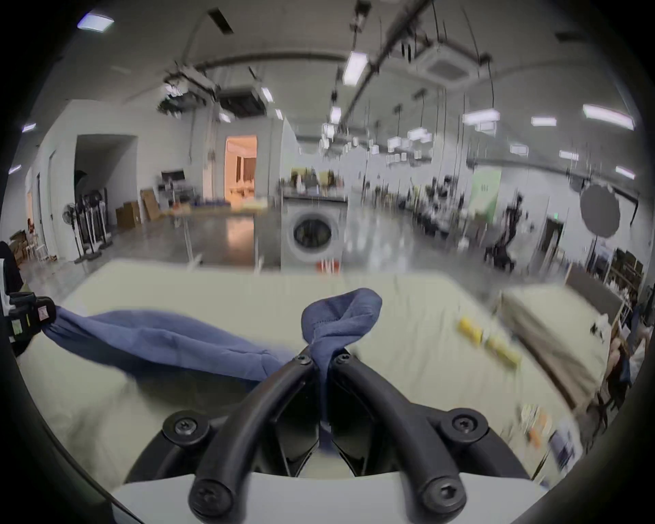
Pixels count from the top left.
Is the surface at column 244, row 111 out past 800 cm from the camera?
Nope

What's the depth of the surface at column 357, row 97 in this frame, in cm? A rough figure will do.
It's roughly 425 cm from the lens.

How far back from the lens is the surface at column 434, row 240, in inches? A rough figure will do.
Somewhere near 154 in.

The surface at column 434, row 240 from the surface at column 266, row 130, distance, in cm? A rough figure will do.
The distance is about 591 cm.

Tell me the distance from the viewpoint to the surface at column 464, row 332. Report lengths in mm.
532 mm or so.

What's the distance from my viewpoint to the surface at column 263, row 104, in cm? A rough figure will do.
Somewhere near 453 cm.

